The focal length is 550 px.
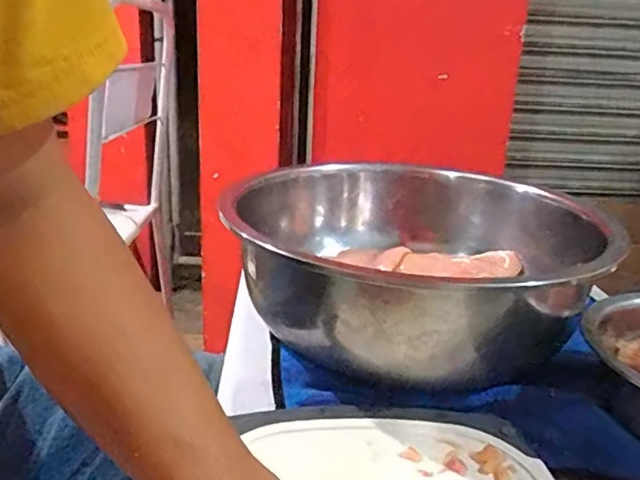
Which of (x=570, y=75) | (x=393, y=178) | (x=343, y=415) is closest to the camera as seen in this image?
(x=343, y=415)

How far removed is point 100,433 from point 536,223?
1.627 ft

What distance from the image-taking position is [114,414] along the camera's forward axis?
0.907 ft

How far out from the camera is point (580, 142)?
1.279 metres

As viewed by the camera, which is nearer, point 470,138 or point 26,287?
point 26,287

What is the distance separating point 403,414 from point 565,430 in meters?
0.117

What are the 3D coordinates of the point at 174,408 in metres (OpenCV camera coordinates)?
(-0.071, 0.082, 0.275)

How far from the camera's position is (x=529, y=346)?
446 millimetres

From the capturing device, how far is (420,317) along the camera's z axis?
15.40 inches

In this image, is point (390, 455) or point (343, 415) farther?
point (343, 415)

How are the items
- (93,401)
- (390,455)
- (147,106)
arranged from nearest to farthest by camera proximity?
(93,401), (390,455), (147,106)

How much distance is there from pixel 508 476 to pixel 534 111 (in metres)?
1.047

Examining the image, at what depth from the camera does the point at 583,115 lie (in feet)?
4.050

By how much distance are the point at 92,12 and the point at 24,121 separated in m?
0.060

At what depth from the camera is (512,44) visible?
1.079 m

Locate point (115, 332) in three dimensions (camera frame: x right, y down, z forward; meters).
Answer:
(-0.105, 0.047, 0.286)

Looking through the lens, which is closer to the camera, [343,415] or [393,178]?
[343,415]

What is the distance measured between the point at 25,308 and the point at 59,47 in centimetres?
13.3

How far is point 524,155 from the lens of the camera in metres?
1.319

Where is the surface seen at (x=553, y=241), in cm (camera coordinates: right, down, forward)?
(25.4, 0.1, 60.2)

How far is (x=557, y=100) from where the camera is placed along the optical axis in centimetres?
124.5

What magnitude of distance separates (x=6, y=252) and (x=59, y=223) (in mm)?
29

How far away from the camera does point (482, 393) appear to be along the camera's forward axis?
1.431 ft
